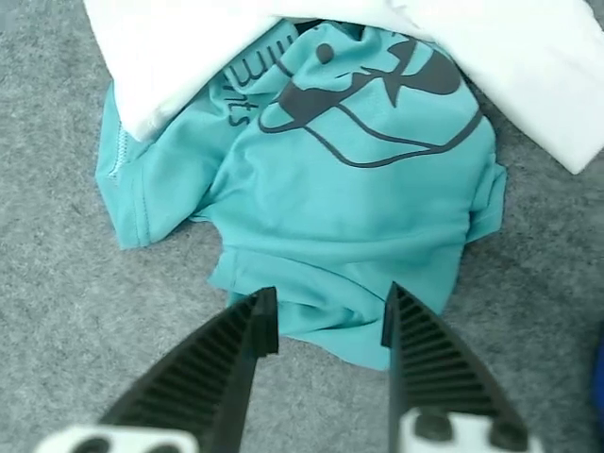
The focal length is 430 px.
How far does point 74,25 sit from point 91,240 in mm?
142

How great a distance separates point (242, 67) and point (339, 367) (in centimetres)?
17.9

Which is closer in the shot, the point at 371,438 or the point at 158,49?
the point at 158,49

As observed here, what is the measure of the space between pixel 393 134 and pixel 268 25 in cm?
8.5

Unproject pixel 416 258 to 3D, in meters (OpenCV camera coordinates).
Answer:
(0.063, 0.016, 0.230)

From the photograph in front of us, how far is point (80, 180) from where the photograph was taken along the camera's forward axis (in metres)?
0.27

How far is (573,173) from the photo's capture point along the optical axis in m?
0.24

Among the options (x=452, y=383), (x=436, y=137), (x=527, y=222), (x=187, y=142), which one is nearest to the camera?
(x=452, y=383)

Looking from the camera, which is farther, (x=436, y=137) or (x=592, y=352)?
(x=592, y=352)

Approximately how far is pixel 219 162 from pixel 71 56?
13.4 centimetres

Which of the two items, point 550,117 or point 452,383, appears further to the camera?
point 550,117

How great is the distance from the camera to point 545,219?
0.25m

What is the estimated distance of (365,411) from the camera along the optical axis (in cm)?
25.1

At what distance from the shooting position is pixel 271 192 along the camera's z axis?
0.773 ft

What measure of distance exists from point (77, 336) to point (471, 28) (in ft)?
0.95

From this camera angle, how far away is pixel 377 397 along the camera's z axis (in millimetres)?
251

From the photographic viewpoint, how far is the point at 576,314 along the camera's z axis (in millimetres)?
246

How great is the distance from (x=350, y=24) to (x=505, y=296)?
0.17 meters

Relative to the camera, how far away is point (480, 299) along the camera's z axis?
250 mm

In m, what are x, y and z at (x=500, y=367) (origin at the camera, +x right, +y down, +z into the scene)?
(0.116, 0.081, 0.248)

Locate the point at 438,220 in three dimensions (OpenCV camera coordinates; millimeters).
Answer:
(74, -4, 227)

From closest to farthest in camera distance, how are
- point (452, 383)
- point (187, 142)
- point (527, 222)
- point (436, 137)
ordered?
1. point (452, 383)
2. point (436, 137)
3. point (187, 142)
4. point (527, 222)

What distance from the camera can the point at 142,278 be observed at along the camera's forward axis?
0.27 meters
